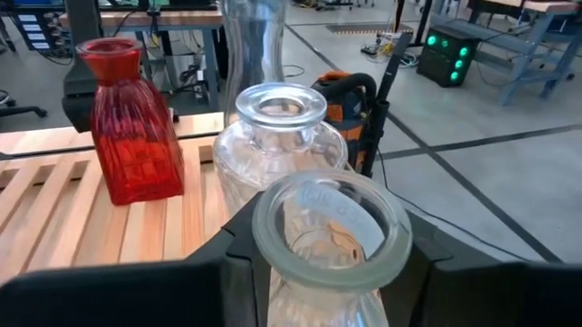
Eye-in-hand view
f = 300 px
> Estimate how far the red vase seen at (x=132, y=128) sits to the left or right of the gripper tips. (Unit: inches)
left 4.6 inches
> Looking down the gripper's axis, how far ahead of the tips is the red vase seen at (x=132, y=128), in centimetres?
9.6 centimetres
